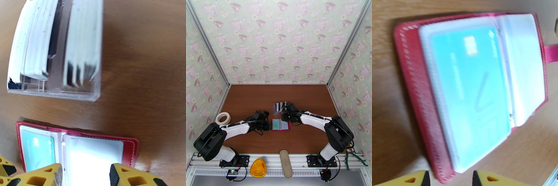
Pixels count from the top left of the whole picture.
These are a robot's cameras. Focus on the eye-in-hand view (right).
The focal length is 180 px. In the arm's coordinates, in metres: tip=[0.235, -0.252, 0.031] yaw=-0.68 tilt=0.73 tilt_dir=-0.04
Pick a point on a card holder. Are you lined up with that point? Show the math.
Card holder: at (415, 79)
Going straight down, the gripper lands at: (444, 164)
Offset right in the image ≈ -0.016 m
Offset up in the image ≈ 0.051 m
Image right, in the arm's axes = (cos(yaw), sin(yaw)) = (cos(-0.68), sin(-0.68)) = (0.778, -0.629)
Image up, in the arm's axes = (-sin(yaw), cos(yaw)) = (0.629, 0.778)
Move = offset right × image right + offset up × image up = -0.016 × (0.778, -0.629) + 0.051 × (0.629, 0.778) = (0.020, 0.050) m
Target = tip + move = (0.235, -0.252) + (0.020, 0.050) = (0.255, -0.202) m
Distance to move = √(0.020² + 0.050²) = 0.054 m
Lined up (within 0.02 m)? 0.054 ≥ 0.02, so no
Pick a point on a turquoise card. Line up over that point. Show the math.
Turquoise card: at (470, 88)
Going straight down, the gripper lands at: (444, 164)
Offset right in the image ≈ 0.017 m
Offset up in the image ≈ 0.046 m
Image right, in the arm's axes = (cos(yaw), sin(yaw)) = (cos(-0.68), sin(-0.68)) = (0.778, -0.629)
Image up, in the arm's axes = (-sin(yaw), cos(yaw)) = (0.629, 0.778)
Move = offset right × image right + offset up × image up = 0.017 × (0.778, -0.629) + 0.046 × (0.629, 0.778) = (0.042, 0.025) m
Target = tip + move = (0.235, -0.252) + (0.042, 0.025) = (0.277, -0.227) m
Distance to move = √(0.042² + 0.025²) = 0.049 m
Already lined up (within 0.02 m)? 0.049 ≥ 0.02, so no
